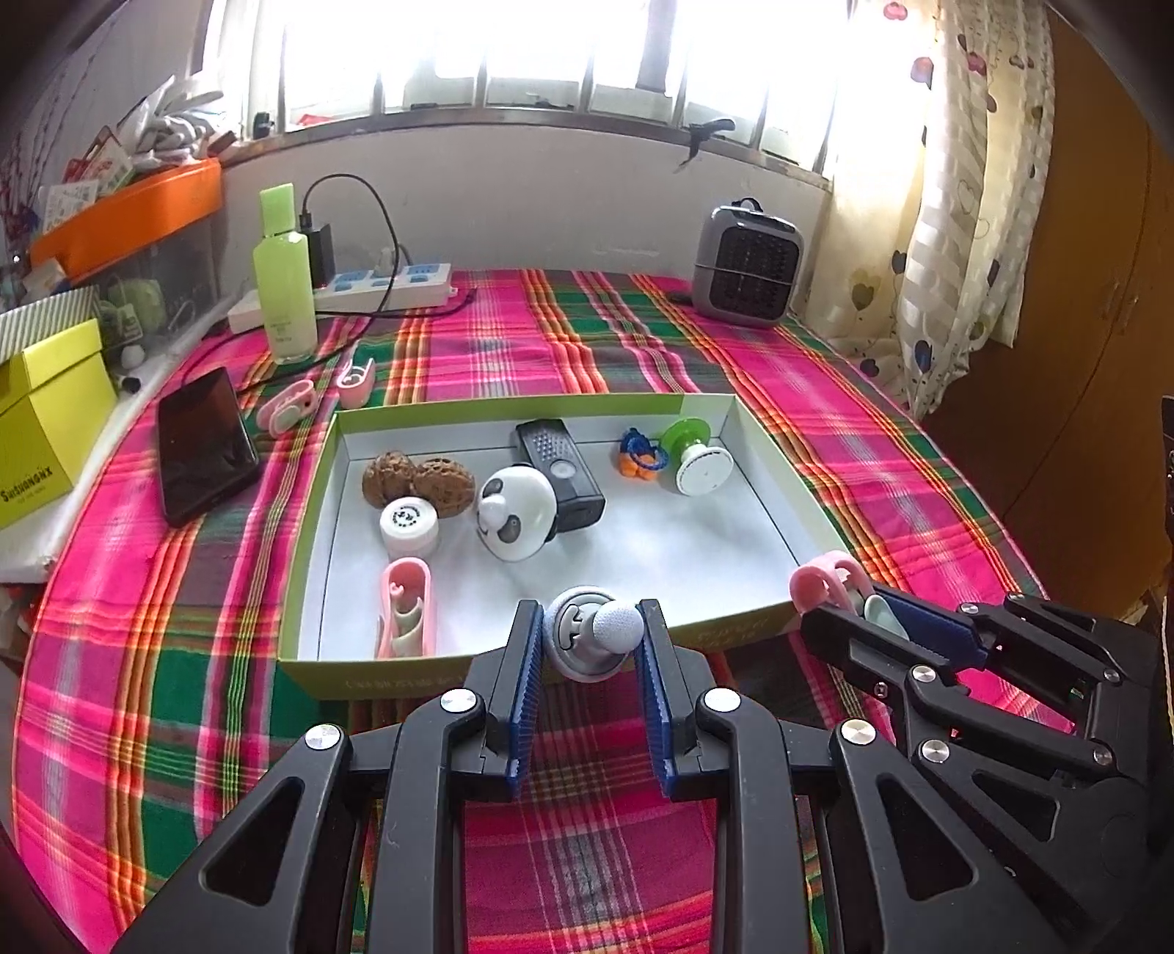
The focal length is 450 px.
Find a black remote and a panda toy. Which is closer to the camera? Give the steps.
Black remote: at (562, 474), depth ≈ 21.6 cm
Panda toy: at (516, 512), depth ≈ 19.5 cm
Compare the depths: 19.5 < 21.6
Closer to the camera: panda toy
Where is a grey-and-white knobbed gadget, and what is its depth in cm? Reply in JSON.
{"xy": [588, 635], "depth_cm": 10.6}
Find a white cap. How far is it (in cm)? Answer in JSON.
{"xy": [409, 525], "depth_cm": 18.8}
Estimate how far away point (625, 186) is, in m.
0.524
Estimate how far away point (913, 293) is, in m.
0.465
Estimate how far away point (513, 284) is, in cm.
47.0
